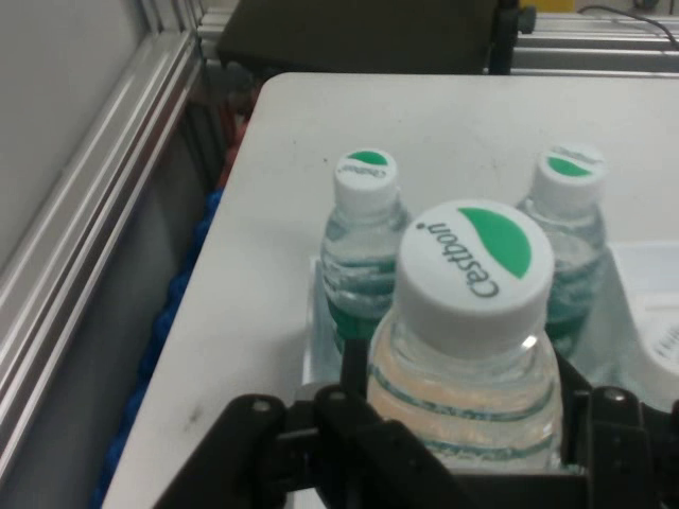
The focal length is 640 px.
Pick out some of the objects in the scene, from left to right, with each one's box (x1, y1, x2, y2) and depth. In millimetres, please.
- white plastic tray: [289, 258, 341, 509]; 416 mm
- white plastic tray: [572, 242, 679, 386]; 414 mm

